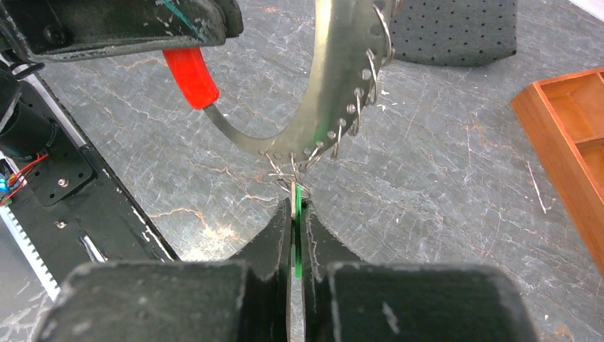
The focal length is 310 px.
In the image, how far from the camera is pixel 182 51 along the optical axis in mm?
129

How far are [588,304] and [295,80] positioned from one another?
449 millimetres

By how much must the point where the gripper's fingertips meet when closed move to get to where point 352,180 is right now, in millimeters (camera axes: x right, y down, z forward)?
(69, -6, 247)

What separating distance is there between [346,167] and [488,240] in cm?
19.3

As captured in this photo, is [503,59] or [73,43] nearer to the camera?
[73,43]

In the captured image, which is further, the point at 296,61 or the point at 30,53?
the point at 296,61

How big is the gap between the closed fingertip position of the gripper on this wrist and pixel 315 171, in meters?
0.252

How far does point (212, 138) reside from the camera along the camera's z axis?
41.7cm

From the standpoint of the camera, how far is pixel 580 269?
35.8 centimetres

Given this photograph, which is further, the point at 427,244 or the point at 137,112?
the point at 137,112

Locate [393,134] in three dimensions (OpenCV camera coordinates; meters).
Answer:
(0.126, -0.051, 0.418)

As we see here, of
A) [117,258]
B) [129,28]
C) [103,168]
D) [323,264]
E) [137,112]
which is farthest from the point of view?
[137,112]

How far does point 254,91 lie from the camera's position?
0.441 metres

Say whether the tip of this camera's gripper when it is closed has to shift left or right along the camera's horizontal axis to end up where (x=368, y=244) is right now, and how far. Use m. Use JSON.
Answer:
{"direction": "right", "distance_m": 0.083}

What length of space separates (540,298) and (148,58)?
1.987 feet

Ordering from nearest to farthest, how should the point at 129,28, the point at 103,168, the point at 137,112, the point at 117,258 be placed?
1. the point at 129,28
2. the point at 117,258
3. the point at 103,168
4. the point at 137,112

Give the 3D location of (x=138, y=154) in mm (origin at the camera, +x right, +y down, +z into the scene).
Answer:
(-217, -23, 410)

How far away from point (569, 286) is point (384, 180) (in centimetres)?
23.9

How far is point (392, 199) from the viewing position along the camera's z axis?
15.25 inches

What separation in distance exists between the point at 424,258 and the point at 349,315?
0.373 m

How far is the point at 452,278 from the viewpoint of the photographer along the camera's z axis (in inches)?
1.28

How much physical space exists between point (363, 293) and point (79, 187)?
1.497 ft

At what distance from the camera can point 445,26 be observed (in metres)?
0.443

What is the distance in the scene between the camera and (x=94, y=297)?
0.102 ft

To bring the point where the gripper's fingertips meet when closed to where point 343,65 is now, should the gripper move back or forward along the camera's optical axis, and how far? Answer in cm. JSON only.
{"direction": "back", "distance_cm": 3.1}

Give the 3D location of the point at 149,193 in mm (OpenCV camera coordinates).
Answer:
(-193, 27, 392)

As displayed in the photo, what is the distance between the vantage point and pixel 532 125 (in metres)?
0.404
